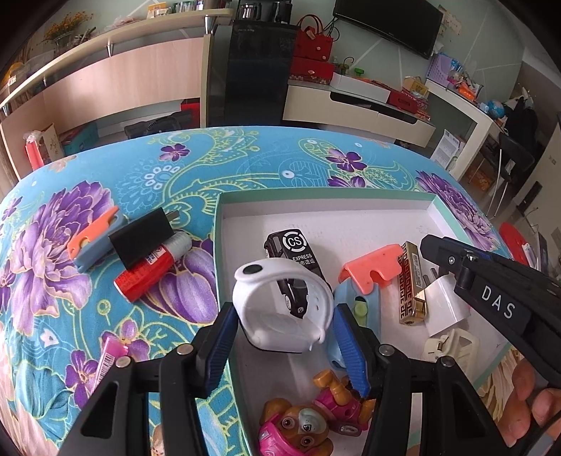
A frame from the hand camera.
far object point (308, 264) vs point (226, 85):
Point (226, 85)
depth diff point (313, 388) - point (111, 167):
-12cm
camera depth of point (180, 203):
21cm
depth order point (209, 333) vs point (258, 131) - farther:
Point (258, 131)
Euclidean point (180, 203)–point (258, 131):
19cm
